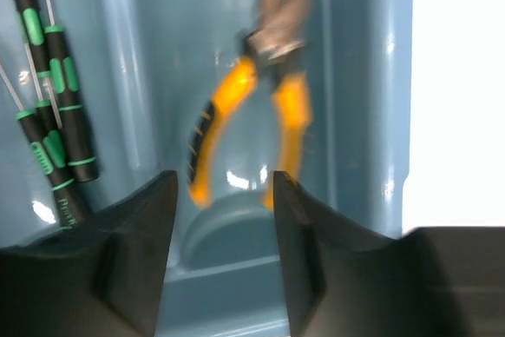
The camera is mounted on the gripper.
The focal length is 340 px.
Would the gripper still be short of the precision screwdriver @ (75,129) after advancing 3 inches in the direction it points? No
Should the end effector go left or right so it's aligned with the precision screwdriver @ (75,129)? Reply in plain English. The lateral correction needed for the precision screwdriver @ (75,129) is to the left.
